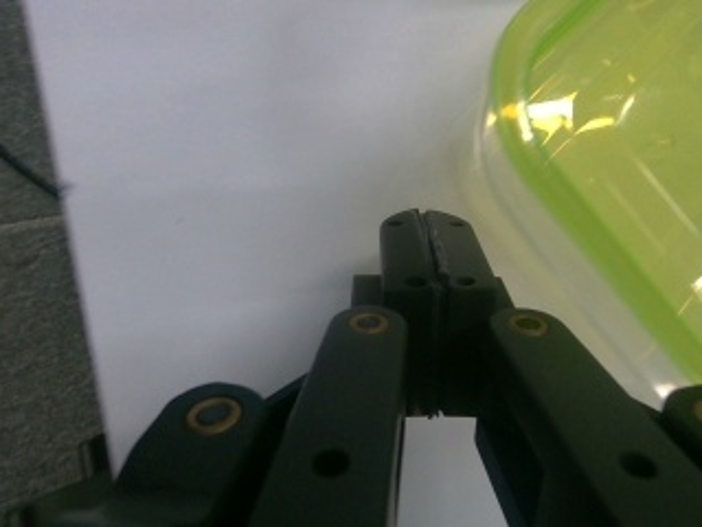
- Which object has the greater depth, the spot at pixel (613, 69) or the spot at pixel (99, 47)?
A. the spot at pixel (613, 69)
B. the spot at pixel (99, 47)
- A
- Can you measure the spot at pixel (446, 132) to the spot at pixel (207, 356)?
A. 3.3 inches
B. 5.7 inches
- A
- Distance of the spot at pixel (402, 159) from the lens?
A. 2.9 inches
B. 4.9 inches
C. 1.7 inches
- B
- Let me check the distance from the spot at pixel (99, 47) to the spot at pixel (367, 64).
A. 4.7 inches
B. 2.5 inches
- B
- the depth at the spot at pixel (207, 356)?
A. 4.4 inches
B. 9.1 inches
- A
- What distance is the spot at pixel (446, 132) from the camera at?
A. 16.1 inches
B. 5.0 inches
C. 9.0 inches
D. 2.8 inches
- B
- What is the depth value of the spot at pixel (367, 64)?
A. 3.3 inches
B. 4.9 inches
- B
